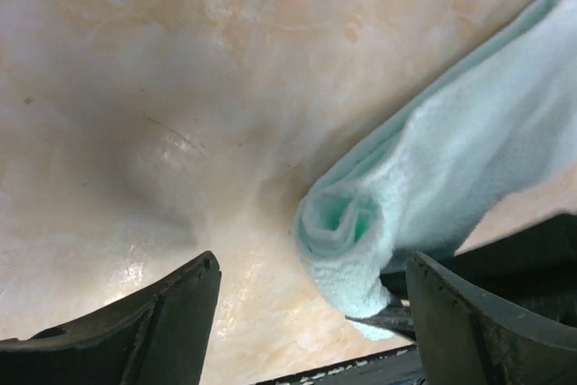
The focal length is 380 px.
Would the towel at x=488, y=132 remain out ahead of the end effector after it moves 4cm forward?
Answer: Yes
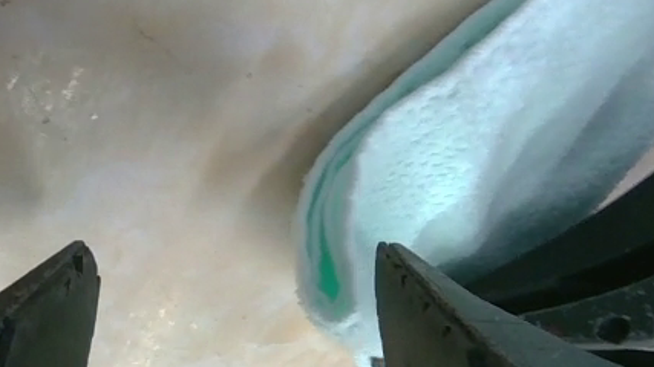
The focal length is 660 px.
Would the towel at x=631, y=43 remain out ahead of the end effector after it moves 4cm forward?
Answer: Yes
